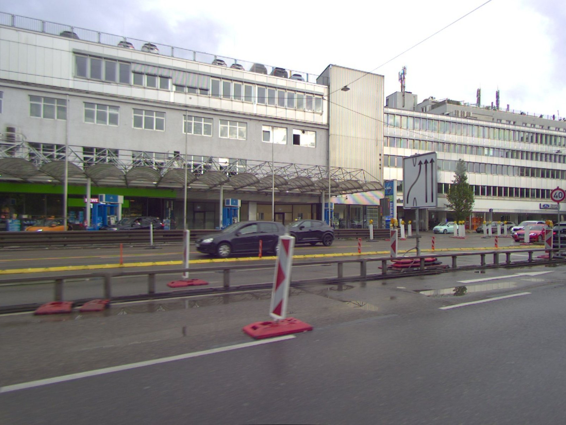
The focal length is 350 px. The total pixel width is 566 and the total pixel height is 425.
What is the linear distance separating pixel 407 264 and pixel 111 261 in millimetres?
9442

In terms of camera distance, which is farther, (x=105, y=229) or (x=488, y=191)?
(x=488, y=191)

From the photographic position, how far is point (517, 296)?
21.8ft

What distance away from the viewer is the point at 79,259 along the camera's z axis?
1242 cm

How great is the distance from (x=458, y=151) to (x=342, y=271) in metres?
53.1

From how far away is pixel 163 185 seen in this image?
33978 mm

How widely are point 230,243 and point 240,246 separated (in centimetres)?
43

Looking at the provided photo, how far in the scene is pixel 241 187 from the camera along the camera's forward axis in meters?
34.5

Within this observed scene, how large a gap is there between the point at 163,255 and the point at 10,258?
5.22m

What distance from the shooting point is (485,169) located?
190 feet

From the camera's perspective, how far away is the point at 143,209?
33.1m

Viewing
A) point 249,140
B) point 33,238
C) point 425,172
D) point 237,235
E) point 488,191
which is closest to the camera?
point 425,172

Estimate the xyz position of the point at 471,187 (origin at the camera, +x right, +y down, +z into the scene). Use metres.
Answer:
(30.45, -3.81, 56.12)

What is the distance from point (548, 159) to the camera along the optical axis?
6768 cm

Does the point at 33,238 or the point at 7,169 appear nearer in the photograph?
the point at 33,238

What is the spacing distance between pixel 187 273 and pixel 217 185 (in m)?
25.8

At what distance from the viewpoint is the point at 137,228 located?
2114cm

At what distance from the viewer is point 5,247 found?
58.1ft

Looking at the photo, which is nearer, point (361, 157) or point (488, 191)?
point (361, 157)

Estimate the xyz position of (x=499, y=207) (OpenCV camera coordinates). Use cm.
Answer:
(3605, -81, 5785)

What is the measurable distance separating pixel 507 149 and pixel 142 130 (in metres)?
62.6

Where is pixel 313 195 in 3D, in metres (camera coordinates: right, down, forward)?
(3.52, -1.92, 40.15)

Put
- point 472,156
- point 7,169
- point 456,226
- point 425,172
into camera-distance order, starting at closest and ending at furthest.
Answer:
point 425,172
point 7,169
point 456,226
point 472,156
